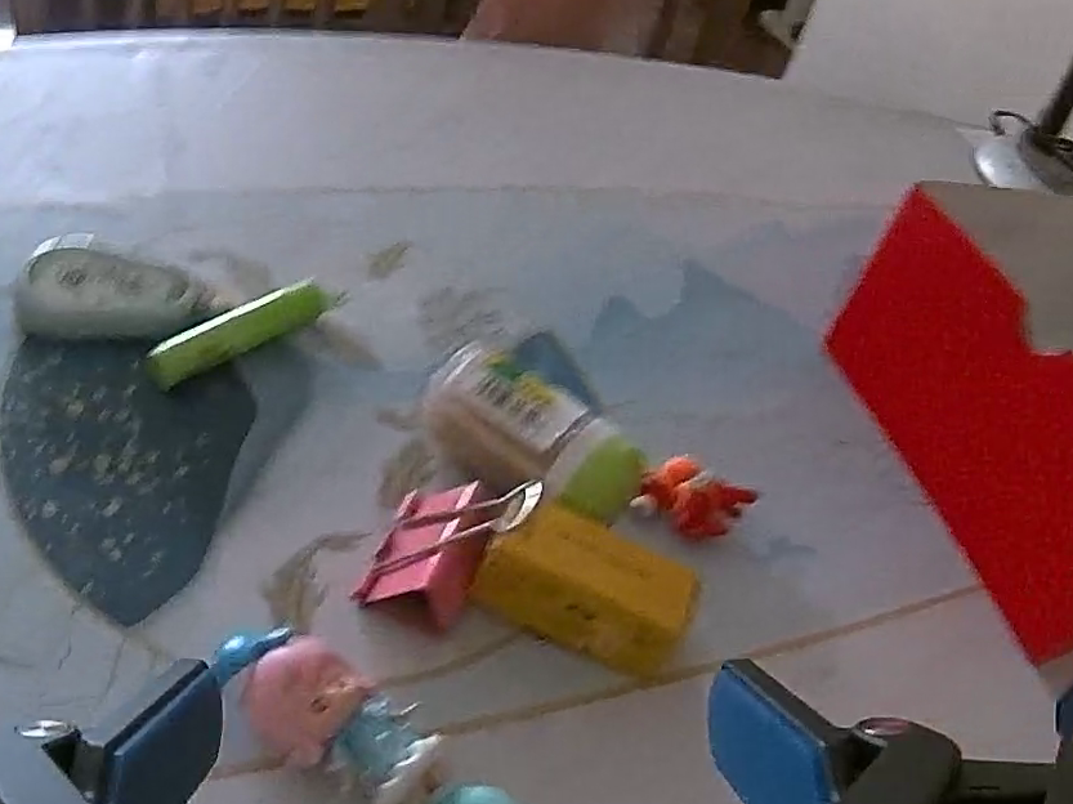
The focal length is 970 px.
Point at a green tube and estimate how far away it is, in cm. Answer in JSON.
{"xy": [236, 335], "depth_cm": 36.7}
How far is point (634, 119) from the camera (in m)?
0.601
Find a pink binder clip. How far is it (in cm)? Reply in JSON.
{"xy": [427, 554], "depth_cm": 30.6}
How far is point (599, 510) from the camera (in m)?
0.327
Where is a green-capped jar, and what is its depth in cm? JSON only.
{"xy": [530, 425], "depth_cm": 33.0}
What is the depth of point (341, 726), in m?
0.259
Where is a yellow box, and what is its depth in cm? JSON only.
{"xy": [588, 593], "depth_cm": 29.8}
